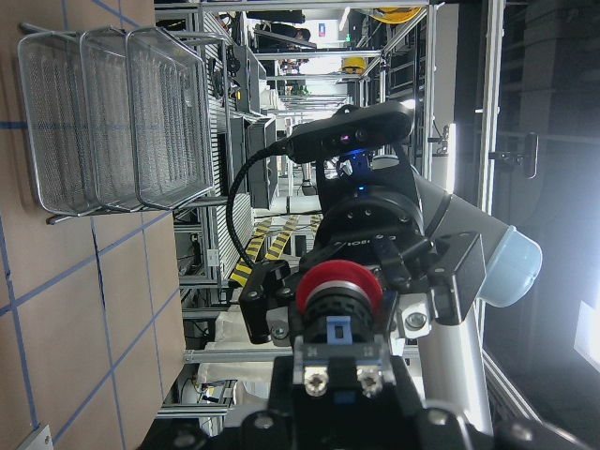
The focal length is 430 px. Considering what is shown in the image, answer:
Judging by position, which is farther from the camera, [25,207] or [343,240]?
[25,207]

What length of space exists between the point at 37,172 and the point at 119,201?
121 mm

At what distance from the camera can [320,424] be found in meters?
0.124

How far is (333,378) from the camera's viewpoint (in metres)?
0.125

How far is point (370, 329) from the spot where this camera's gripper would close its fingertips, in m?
0.024

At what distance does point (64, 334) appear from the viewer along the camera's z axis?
0.711 metres

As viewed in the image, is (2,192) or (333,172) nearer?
(333,172)

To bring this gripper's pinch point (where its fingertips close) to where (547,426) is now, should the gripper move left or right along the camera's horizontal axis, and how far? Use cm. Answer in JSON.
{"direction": "right", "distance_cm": 4.9}

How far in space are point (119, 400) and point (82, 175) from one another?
0.488 meters

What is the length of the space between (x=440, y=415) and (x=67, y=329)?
753 mm

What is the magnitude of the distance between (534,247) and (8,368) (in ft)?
2.153

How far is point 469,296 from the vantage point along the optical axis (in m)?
0.216

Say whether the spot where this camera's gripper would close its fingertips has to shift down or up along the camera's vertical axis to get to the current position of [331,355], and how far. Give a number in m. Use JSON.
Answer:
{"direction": "up", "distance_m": 0.018}

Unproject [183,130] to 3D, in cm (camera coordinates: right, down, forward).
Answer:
(-23.3, -18.7, 84.8)

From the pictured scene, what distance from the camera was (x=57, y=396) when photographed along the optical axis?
68.7 cm

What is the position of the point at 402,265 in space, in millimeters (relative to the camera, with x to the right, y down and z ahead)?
(50, 20, 218)

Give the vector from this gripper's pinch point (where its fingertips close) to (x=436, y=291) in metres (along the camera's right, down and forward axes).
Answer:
(0.051, -0.027, 0.047)

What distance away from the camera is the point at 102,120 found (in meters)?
0.693

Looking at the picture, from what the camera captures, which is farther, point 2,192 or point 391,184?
point 2,192

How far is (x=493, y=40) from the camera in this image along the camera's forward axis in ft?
3.934

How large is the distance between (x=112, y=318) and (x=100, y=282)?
0.301 feet

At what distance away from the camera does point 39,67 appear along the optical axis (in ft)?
2.055

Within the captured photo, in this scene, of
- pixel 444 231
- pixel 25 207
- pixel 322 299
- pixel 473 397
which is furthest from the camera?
pixel 25 207

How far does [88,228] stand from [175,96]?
292mm

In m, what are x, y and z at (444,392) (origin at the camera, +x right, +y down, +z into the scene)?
(0.163, 0.190, 0.498)

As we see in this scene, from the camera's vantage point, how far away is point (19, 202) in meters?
0.607

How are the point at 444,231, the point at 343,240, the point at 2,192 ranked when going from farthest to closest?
1. the point at 2,192
2. the point at 444,231
3. the point at 343,240
